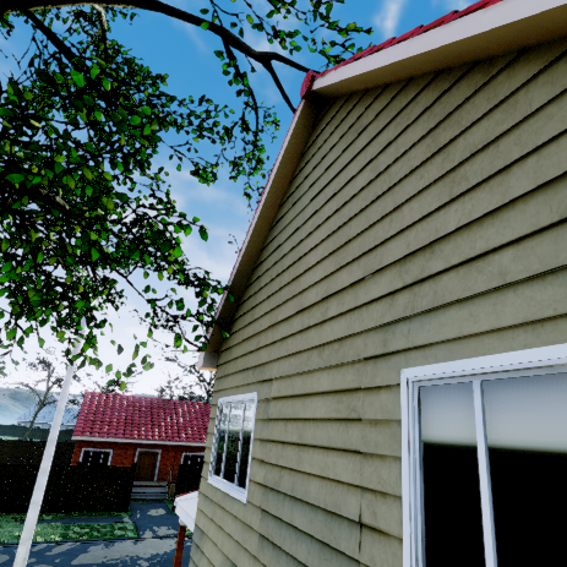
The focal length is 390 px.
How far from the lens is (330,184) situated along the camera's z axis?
477 cm

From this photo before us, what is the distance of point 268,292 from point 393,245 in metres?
2.91

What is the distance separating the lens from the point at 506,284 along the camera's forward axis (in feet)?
7.25

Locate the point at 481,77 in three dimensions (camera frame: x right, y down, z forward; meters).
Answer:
(1.41, -1.46, 2.76)

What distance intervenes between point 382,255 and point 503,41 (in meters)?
1.68

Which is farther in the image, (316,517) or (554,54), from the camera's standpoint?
(316,517)

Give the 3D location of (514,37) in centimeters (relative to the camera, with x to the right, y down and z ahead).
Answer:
(143, -152, 239)

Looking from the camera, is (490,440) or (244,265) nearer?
(490,440)

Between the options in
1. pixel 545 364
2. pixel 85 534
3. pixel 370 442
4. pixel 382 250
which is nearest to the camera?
pixel 545 364

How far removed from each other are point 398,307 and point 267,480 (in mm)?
2801

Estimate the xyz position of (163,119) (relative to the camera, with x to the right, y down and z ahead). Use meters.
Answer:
(-2.96, -4.09, 10.10)

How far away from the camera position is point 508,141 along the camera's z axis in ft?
7.92

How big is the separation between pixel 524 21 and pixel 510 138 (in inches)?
24.4

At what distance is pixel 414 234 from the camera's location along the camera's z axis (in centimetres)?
306

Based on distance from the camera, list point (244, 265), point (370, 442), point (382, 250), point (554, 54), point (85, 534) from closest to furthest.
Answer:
point (554, 54) < point (370, 442) < point (382, 250) < point (244, 265) < point (85, 534)

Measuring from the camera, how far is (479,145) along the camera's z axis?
2.63 metres

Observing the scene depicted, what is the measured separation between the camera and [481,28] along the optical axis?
97.7 inches

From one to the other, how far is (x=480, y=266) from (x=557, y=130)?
2.75ft

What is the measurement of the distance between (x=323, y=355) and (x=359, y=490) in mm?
1331

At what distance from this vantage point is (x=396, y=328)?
3024mm

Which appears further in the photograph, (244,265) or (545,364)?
(244,265)

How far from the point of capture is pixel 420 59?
3180mm

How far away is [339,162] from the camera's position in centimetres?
464
